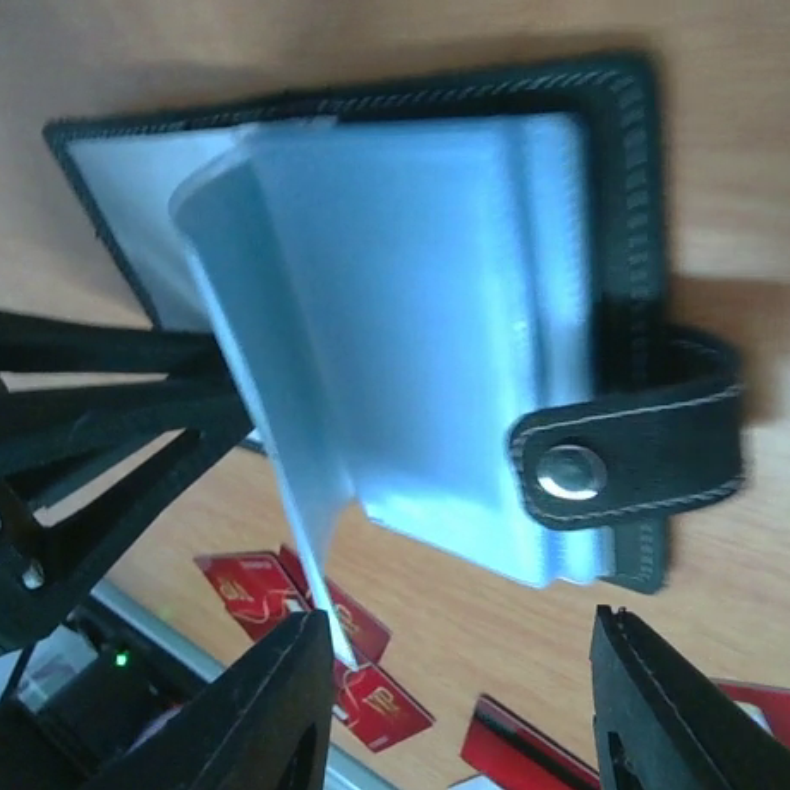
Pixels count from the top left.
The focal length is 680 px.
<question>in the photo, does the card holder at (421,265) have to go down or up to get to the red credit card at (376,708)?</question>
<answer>down</answer>
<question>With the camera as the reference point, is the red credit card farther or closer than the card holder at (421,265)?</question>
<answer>farther</answer>
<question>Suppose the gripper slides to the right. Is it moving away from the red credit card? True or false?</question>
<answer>true</answer>
